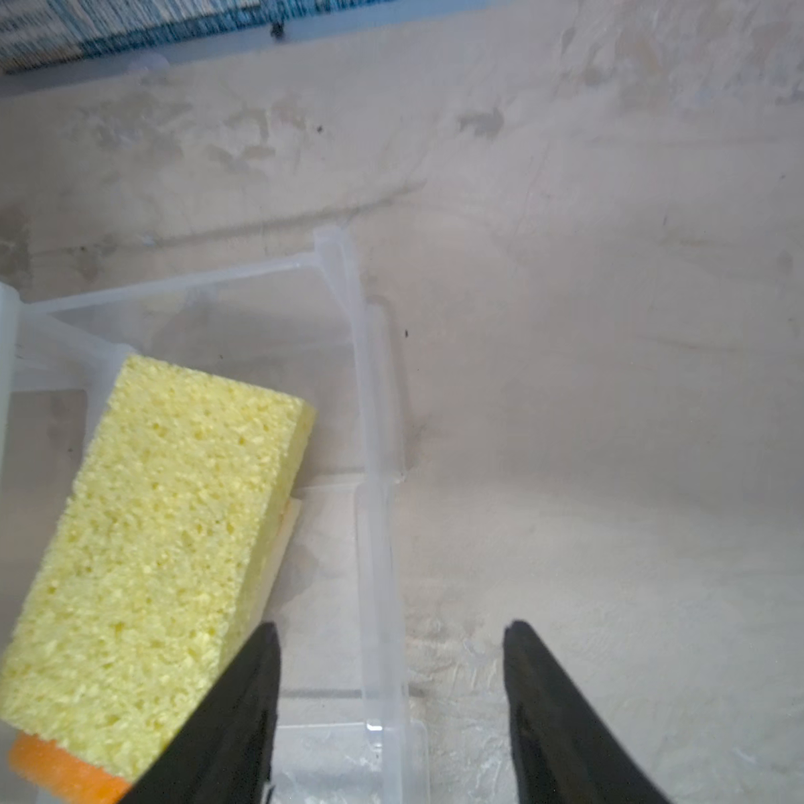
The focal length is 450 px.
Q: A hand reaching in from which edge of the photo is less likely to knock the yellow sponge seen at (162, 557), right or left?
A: right
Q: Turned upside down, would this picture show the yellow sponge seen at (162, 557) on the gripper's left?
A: no
